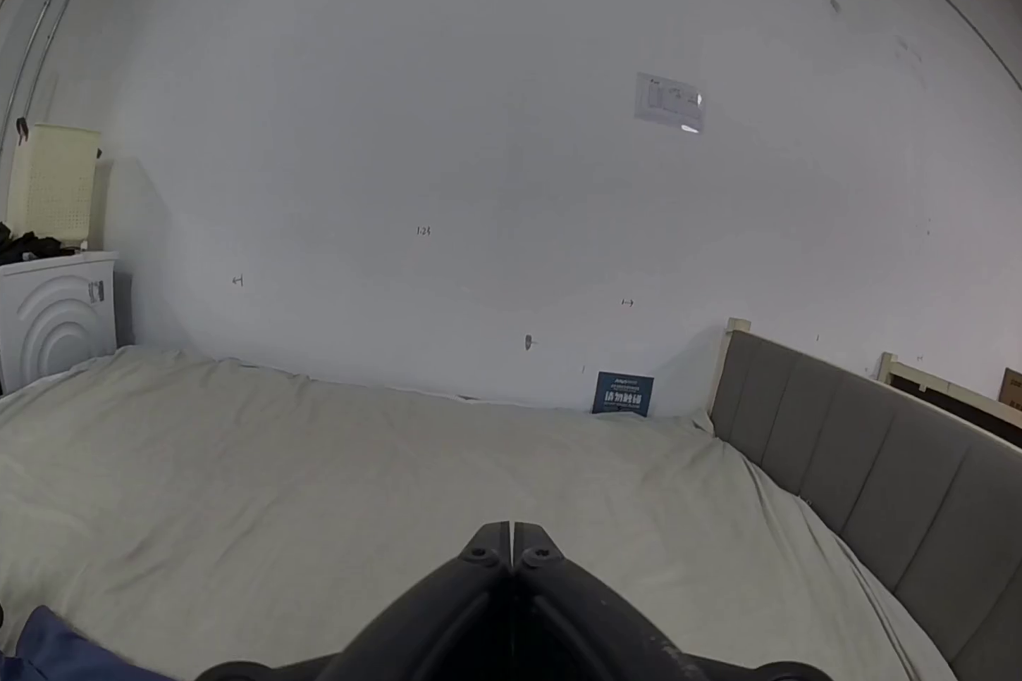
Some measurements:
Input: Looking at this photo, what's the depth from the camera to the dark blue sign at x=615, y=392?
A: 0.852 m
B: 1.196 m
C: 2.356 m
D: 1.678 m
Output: B: 1.196 m
